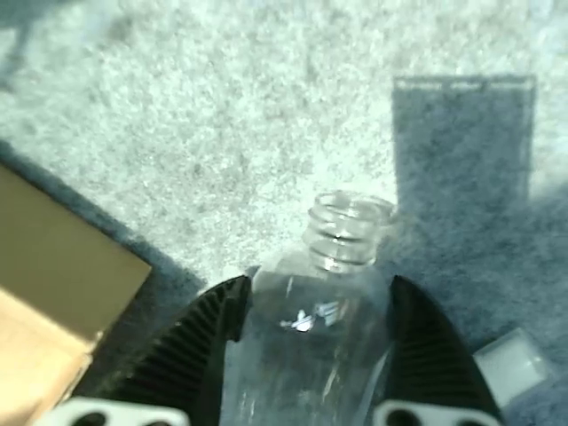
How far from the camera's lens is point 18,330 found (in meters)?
0.141

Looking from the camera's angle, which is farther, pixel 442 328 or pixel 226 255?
pixel 226 255

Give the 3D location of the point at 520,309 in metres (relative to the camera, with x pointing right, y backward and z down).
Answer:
(0.074, -0.131, 0.031)

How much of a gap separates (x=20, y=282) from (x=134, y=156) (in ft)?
0.145

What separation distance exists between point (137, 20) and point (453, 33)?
0.264 ft

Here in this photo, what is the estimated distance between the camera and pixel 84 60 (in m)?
0.107

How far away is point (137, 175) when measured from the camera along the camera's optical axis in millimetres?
119

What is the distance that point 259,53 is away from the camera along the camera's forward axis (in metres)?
0.105

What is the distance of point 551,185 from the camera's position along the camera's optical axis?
0.378ft

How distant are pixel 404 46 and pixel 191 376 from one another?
0.309 ft

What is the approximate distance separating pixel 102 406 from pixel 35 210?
0.065 metres

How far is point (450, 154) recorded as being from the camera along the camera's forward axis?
0.370ft

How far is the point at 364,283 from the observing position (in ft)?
0.386

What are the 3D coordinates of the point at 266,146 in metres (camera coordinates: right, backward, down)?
(-0.008, -0.114, -0.019)

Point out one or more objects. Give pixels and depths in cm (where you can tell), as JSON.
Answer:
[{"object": "clear threaded-neck bottle", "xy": [349, 230]}, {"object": "shallow brown cardboard box", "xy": [53, 267], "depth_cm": 10.1}]

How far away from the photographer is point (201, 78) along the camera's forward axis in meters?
0.108
